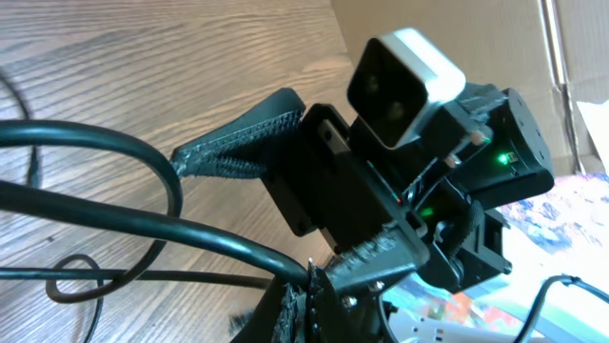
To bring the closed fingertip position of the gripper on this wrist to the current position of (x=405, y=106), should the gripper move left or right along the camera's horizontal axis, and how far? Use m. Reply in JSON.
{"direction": "right", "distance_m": 0.046}

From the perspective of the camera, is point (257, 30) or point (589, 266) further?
point (589, 266)

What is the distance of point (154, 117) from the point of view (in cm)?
38.3

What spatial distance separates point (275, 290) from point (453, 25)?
2.601 ft

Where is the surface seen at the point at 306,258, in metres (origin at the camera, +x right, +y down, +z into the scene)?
(0.002, 0.162, 0.579)

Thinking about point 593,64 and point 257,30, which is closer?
point 257,30

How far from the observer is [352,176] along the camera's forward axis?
0.561ft

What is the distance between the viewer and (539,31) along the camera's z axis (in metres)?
0.629

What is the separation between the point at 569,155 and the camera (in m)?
0.692

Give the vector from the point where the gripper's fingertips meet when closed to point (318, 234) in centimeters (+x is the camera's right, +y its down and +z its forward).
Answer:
(2.6, 9.1, 52.2)

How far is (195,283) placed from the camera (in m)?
0.394

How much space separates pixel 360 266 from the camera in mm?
135

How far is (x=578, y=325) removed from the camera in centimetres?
25.8

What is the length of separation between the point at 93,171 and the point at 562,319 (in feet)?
1.516

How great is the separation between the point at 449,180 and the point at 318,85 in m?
0.520

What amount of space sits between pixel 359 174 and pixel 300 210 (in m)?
0.048

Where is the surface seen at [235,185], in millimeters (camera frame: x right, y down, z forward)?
(-106, 20, 469)

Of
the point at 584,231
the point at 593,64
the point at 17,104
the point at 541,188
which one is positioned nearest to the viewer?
the point at 541,188

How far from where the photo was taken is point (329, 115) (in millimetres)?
193

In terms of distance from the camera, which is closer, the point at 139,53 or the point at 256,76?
the point at 139,53

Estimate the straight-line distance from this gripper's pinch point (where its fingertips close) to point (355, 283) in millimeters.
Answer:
44

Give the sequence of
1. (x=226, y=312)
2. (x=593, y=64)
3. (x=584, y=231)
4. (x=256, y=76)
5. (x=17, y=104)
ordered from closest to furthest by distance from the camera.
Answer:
(x=17, y=104)
(x=226, y=312)
(x=256, y=76)
(x=593, y=64)
(x=584, y=231)

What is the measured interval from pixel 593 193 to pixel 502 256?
67.8 cm

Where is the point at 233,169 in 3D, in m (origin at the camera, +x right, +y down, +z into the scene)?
(-0.041, -0.002, 0.176)

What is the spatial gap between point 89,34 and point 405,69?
36.3 centimetres

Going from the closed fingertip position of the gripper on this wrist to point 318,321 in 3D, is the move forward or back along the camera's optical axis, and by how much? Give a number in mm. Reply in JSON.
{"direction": "back", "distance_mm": 34}

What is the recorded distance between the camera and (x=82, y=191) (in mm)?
311
